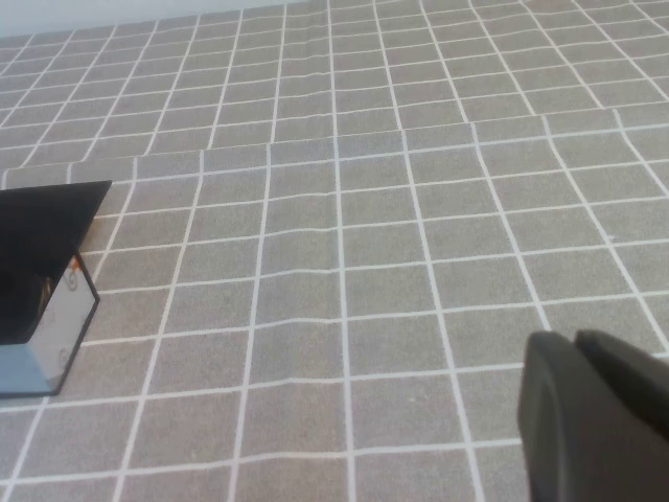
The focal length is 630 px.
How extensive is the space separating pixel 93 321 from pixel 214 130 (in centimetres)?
21.4

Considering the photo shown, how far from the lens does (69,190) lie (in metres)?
0.37

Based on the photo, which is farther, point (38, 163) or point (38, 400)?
point (38, 163)

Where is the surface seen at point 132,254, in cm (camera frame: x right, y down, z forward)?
(-11.8, -0.2, 38.4)

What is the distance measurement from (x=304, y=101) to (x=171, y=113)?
0.368 ft

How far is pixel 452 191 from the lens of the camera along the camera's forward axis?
403 millimetres

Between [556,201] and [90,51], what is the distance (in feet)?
1.66

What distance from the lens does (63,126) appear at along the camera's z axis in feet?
1.75

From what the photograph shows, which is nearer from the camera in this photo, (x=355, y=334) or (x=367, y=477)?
(x=367, y=477)

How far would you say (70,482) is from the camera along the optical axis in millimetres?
266

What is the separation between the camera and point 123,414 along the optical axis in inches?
11.43

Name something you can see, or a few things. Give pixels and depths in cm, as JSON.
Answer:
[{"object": "case", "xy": [42, 246], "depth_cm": 33.4}]

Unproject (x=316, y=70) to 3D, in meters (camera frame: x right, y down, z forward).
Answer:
(-0.009, -0.171, 0.574)

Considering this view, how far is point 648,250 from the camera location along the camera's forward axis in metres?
0.35

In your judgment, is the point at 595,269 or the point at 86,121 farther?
the point at 86,121

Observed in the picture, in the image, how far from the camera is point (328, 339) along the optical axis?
1.031 feet

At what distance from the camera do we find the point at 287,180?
0.43 meters

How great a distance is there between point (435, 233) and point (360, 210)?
5.2cm
